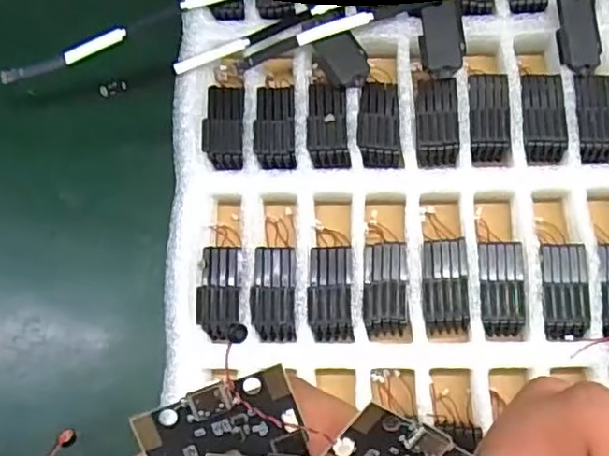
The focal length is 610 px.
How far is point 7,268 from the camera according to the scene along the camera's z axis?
0.346m

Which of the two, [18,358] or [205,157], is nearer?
[205,157]

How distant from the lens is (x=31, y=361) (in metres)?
0.330

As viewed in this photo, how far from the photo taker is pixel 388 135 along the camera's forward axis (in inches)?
11.16

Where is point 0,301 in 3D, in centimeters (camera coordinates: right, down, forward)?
(-16.4, 4.0, 34.2)

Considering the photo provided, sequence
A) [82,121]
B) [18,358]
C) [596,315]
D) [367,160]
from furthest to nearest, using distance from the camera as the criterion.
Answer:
1. [82,121]
2. [18,358]
3. [367,160]
4. [596,315]

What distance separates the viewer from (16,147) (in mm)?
364

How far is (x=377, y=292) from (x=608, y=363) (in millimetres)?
100

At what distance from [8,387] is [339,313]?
0.184m

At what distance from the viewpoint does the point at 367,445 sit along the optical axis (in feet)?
0.461

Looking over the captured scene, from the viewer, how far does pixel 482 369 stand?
0.257 m

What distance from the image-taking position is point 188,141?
0.290 metres

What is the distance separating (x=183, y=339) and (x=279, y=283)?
0.156ft

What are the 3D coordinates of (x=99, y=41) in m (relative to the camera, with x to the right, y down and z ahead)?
(-0.105, -0.096, 0.322)

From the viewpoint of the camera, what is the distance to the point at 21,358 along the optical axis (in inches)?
13.07

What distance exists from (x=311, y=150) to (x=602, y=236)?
0.142m

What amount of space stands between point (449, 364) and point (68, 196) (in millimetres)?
227

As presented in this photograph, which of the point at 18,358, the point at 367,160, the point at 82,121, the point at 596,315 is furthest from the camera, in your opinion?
the point at 82,121

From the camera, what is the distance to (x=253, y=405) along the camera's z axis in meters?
0.140

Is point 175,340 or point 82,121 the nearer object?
point 175,340

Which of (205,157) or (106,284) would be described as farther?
(106,284)

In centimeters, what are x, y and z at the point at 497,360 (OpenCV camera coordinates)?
(8.2, 5.6, 25.6)

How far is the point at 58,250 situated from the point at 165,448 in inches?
9.11
